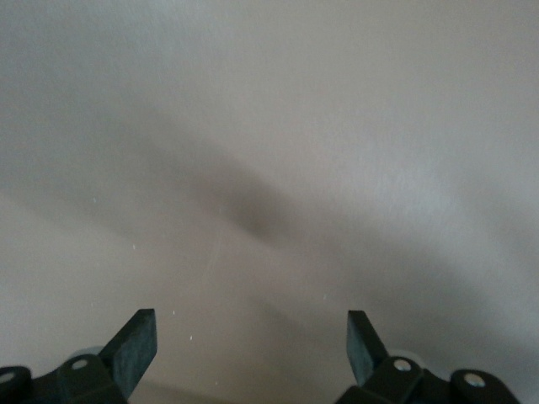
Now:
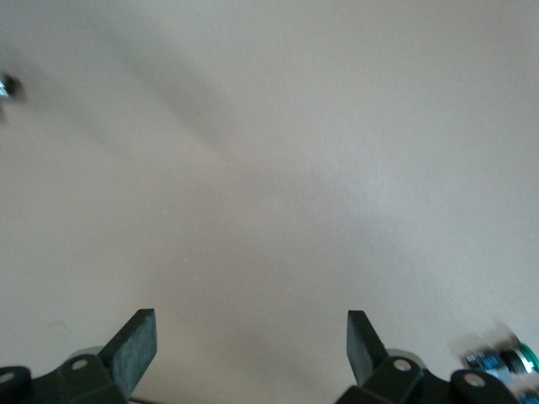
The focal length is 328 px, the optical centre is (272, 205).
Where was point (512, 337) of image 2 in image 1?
out of view
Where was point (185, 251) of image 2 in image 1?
[172, 300]
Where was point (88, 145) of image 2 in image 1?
[17, 166]
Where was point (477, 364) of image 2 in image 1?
out of view
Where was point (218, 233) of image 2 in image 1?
[214, 269]
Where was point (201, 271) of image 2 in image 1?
[200, 327]
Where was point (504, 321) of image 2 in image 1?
out of view
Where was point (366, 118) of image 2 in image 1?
[405, 61]
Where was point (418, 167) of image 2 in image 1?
[500, 126]
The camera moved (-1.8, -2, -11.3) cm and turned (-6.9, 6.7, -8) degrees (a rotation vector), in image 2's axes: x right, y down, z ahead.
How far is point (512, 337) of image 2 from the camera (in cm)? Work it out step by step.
Same point in image 1: out of view, so can't triangulate
Depth ≈ 44.3 cm
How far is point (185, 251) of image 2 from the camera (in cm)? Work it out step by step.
Same point in image 1: (172, 300)
Lens distortion: small
Corrected for the turn = (172, 300) rotated by (6.9, -6.7, 8) degrees = (122, 244)
Disparity in x = 122 - 185 = -63 px
Pixels from centre = 122 - 272 = -150 px
Depth = (focal length * move right - pixels from centre * move ahead) / disparity = (328 * (-1.8) - (-150) * (-11.3)) / (-63) = (-590.4 - 1695) / (-63) = -2285.4 / (-63) = 36.3 cm
